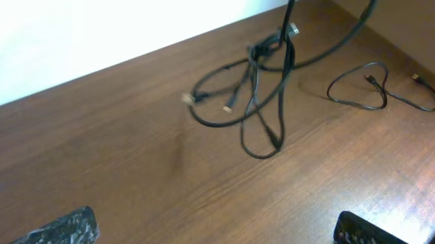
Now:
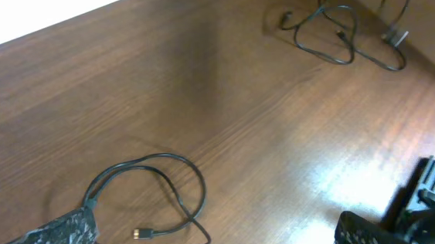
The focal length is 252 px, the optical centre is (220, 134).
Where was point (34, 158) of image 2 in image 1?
[91, 167]
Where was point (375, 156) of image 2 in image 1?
[407, 197]
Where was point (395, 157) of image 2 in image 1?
[430, 201]
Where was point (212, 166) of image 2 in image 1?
[238, 190]
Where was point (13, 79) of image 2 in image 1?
[84, 104]
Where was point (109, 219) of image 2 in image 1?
[143, 226]
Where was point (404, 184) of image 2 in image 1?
out of view
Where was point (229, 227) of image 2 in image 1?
out of view
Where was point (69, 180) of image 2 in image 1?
[115, 188]
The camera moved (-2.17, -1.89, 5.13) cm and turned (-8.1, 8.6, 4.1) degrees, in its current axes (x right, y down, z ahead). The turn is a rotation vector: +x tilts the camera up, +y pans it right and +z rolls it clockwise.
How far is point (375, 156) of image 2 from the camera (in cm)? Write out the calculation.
Match in image 1: (407, 197)
Lens distortion: small
Without the rotation = (407, 197) rotated by (8.1, -8.6, -4.1) degrees = (353, 146)
Shift in x = 353 - 375 = -22 px
Pixels from centre = 353 - 220 = 133 px
Depth = (focal length * move right - pixels from centre * move ahead) / shift = (252 * (-2.17) - 133 * 5.13) / (-22) = (-546.84 - 682.29) / (-22) = -1229.13 / (-22) = 55.9 cm
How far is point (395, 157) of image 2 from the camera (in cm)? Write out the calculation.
Match in image 1: (430, 201)
Lens distortion: small
Without the rotation = (430, 201) rotated by (8.1, -8.6, -4.1) degrees = (372, 147)
Shift in x = 372 - 395 = -23 px
Pixels from centre = 372 - 220 = 152 px
Depth = (focal length * move right - pixels from centre * move ahead) / shift = (252 * (-2.17) - 152 * 5.13) / (-23) = (-546.84 - 779.76) / (-23) = -1326.6 / (-23) = 57.7 cm
